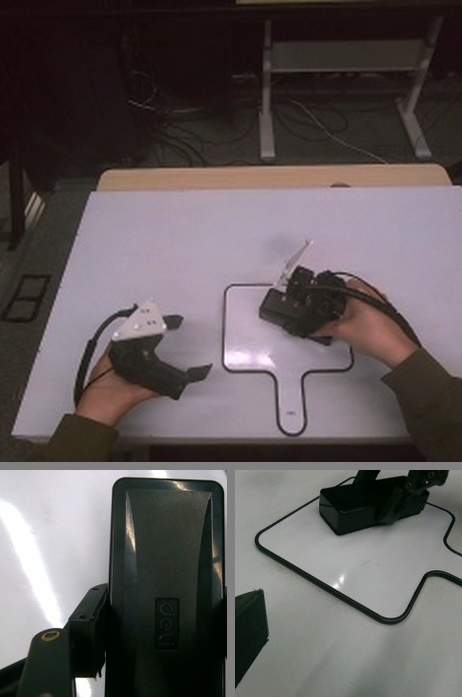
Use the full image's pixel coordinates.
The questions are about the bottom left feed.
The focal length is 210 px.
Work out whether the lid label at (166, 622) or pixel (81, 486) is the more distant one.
pixel (81, 486)
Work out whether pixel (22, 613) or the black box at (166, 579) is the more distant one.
pixel (22, 613)
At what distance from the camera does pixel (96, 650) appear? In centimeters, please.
6.6 cm
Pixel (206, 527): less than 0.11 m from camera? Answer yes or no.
yes
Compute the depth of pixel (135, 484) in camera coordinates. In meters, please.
0.079 m
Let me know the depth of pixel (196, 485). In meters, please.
0.076 m
